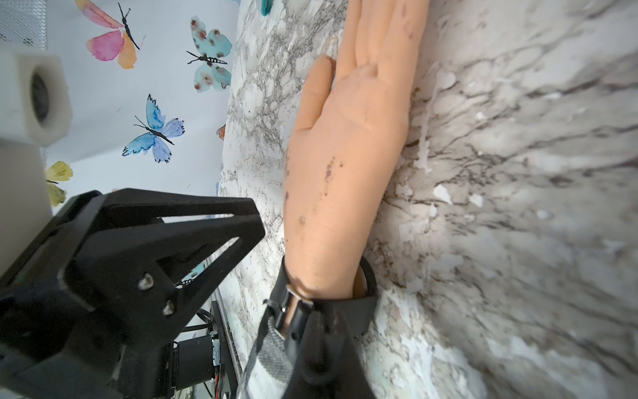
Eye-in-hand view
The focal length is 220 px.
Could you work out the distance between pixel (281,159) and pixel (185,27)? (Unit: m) 0.509 meters
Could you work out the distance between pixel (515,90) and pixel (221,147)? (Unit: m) 0.638 meters
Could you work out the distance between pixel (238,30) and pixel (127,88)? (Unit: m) 0.274 meters
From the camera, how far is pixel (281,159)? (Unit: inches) 9.8 inches
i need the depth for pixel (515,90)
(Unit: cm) 8.1 centimeters
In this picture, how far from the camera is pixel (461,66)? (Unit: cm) 9.7 centimeters
